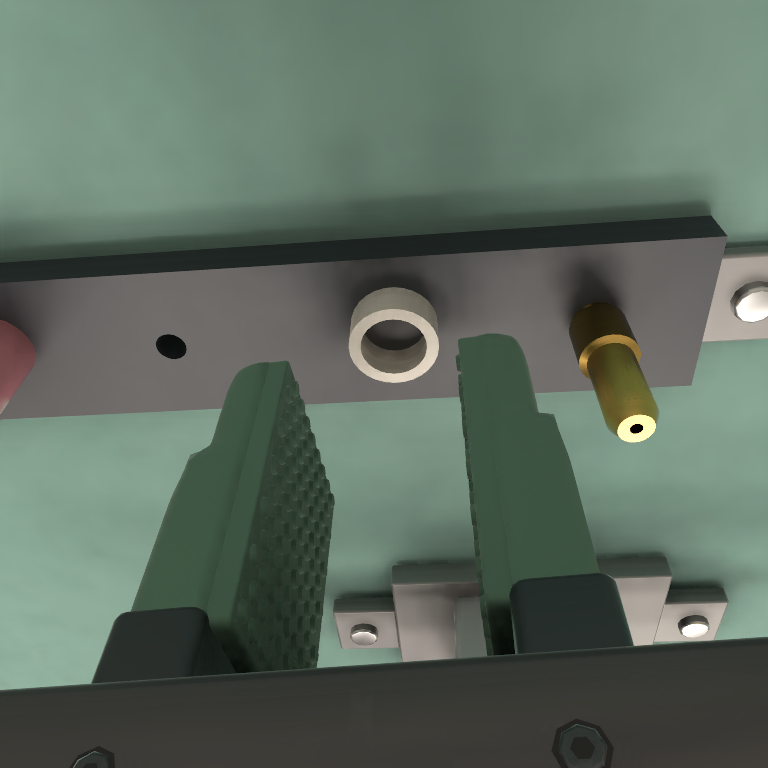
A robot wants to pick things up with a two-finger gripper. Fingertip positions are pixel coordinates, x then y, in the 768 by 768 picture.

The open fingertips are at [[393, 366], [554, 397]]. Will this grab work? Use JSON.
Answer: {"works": false, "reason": "finger_hits_object"}

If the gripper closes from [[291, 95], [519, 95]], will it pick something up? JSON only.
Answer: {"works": false, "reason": "misses"}

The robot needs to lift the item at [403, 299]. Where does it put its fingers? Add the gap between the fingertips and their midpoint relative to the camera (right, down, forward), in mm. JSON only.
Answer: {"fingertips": [[302, 325], [483, 330]], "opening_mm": 41, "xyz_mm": [2, -13, 158]}

